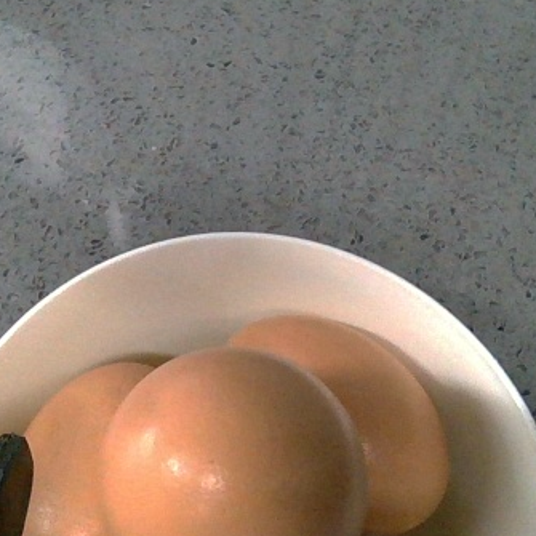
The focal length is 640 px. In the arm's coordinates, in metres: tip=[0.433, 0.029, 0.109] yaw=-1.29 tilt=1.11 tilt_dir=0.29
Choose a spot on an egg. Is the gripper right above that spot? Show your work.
Egg: pixel (234, 487)
Going straight down, the gripper lands at: (273, 453)
Offset right in the image ≈ -0.006 m
Offset up in the image ≈ -0.009 m
Image right, in the arm's axes = (cos(yaw), sin(yaw)) = (cos(-1.29), sin(-1.29)) = (0.277, -0.961)
Image up, in the arm's axes = (-sin(yaw), cos(yaw)) = (0.961, 0.277)
Move = offset right * image right + offset up * image up = -0.006 * (0.277, -0.961) + (-0.009) * (0.961, 0.277) = (-0.010, 0.003) m
New position = tip + move = (0.433, 0.029) + (-0.010, 0.003) = (0.423, 0.032) m
Length of the move = sqrt((-0.010)^2 + 0.003^2) = 0.010 m
Lined up (within 0.02 m)? 0.010 < 0.02, so yes
